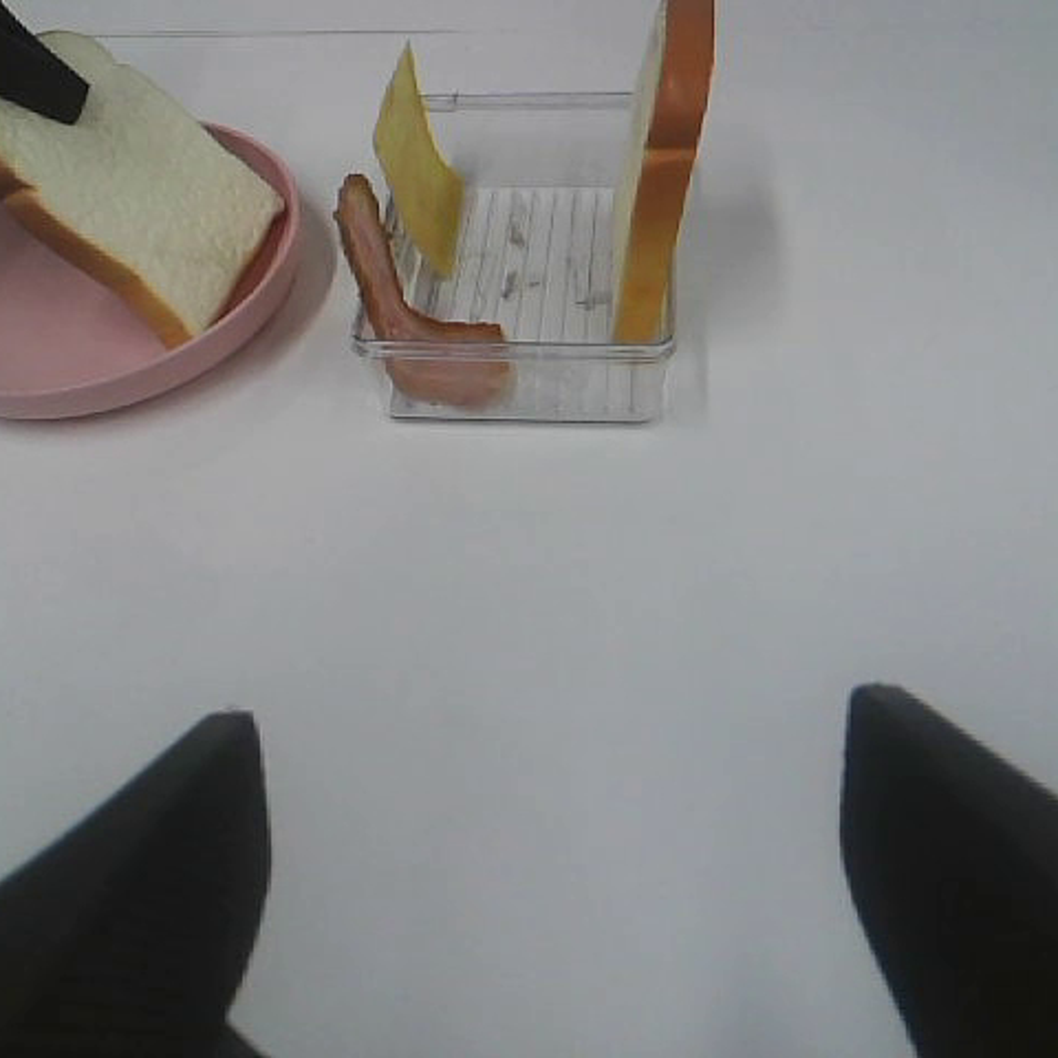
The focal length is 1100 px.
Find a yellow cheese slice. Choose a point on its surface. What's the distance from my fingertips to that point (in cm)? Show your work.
Where the fingertips would meet: pixel (581, 859), depth ≈ 11.6 cm
Yellow cheese slice: pixel (426, 188), depth ≈ 53.2 cm
Ahead = object depth − fingertip depth = 53.2 − 11.6 = 41.6 cm
Right of the fingertips ≈ -5.7 cm
Down from the fingertips ≈ -18.3 cm
Straight-line distance = √(ahead² + right² + down²) = √(41.6² + (-5.7)² + (-18.3)²) = 45.8 cm
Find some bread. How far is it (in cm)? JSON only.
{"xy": [131, 188], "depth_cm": 48.9}
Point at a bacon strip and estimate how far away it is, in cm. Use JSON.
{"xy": [463, 384], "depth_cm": 46.4}
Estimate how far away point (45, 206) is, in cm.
45.2
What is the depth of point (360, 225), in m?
0.452
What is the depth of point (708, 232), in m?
0.555
